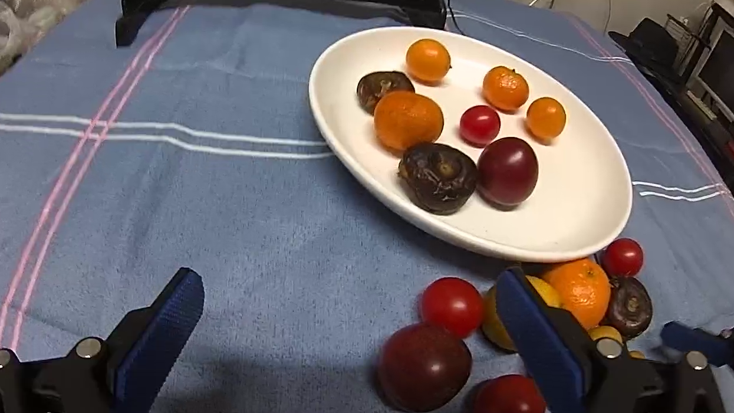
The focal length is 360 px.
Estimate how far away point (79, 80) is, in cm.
24.9
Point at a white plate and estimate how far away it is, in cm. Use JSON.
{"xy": [578, 207], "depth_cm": 22.7}
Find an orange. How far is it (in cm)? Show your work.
Location: (407, 120)
Endpoints: (375, 128), (439, 108)
Apparent span = √((439 − 375)² + (128 − 108)²) = 67 px
Actual span ≈ 4.3 cm
Depth = focal length × actual span ÷ apparent span = 360 × 4.3 ÷ 67 = 23.1 cm
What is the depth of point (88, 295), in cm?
14.0
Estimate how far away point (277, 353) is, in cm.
14.5
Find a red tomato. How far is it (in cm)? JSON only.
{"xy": [450, 304], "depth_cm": 15.1}
